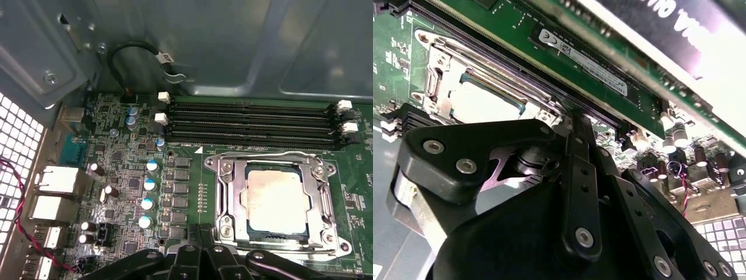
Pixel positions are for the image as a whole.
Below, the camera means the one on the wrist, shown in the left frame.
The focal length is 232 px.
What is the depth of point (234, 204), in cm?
16.7
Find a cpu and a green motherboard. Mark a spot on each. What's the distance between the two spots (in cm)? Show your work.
Cpu: pixel (277, 201), depth ≈ 16.5 cm
Green motherboard: pixel (128, 169), depth ≈ 18.5 cm
Gap in the image plane ≈ 11.3 cm
Depth gap = 18.5 - 16.5 = 2.0 cm
Distance = √(gap in the image plane² + depth gap²) = √(11.3² + 2.0²) = 11.5 cm
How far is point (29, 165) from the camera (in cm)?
14.6
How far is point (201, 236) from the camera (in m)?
0.13
